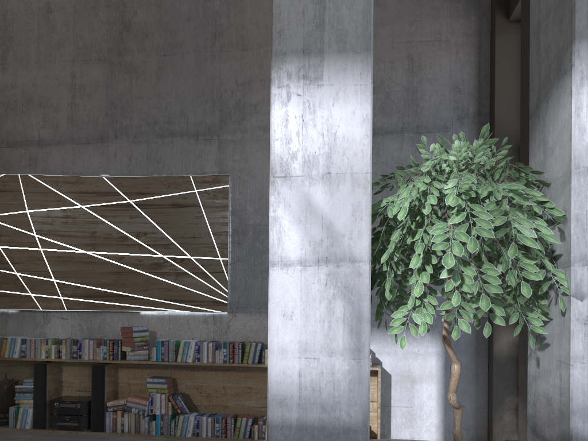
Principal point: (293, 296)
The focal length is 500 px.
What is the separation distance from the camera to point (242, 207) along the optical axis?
553cm

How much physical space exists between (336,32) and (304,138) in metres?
0.44

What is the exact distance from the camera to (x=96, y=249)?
18.5 feet

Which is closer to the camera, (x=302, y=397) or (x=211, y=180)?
(x=302, y=397)

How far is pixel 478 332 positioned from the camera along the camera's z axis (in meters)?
5.19

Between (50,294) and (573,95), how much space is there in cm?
543

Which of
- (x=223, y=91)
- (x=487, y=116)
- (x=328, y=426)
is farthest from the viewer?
(x=223, y=91)

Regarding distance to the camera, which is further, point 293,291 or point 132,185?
point 132,185

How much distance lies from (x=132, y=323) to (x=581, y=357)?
4787 mm

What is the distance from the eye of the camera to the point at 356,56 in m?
1.99

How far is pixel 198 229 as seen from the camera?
5.56 metres

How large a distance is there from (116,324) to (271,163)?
4.24m

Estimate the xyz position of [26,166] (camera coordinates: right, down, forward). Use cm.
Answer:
(-312, -151, 587)

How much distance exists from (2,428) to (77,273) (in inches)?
74.4

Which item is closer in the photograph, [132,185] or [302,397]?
[302,397]

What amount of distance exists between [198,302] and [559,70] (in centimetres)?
423

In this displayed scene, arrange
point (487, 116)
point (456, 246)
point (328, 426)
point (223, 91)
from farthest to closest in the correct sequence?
1. point (223, 91)
2. point (487, 116)
3. point (328, 426)
4. point (456, 246)

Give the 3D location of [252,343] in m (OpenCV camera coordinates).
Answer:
(-0.43, 0.49, 5.22)

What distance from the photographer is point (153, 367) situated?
5.63 metres

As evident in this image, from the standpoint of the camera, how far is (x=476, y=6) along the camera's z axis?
17.1ft

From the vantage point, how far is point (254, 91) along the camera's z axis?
5.52 metres

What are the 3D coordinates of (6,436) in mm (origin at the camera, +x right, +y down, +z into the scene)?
(-3036, 1476, 5320)

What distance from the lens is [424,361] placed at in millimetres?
5257
